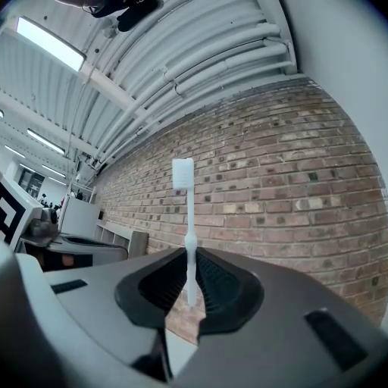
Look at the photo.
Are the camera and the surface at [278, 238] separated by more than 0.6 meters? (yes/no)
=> no
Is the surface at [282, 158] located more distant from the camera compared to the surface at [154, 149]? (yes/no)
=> no
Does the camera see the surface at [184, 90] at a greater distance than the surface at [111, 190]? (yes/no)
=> no
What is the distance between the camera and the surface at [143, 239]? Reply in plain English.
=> Roughly 0.713 meters from the viewpoint.
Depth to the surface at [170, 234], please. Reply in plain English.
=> About 0.653 meters from the camera.
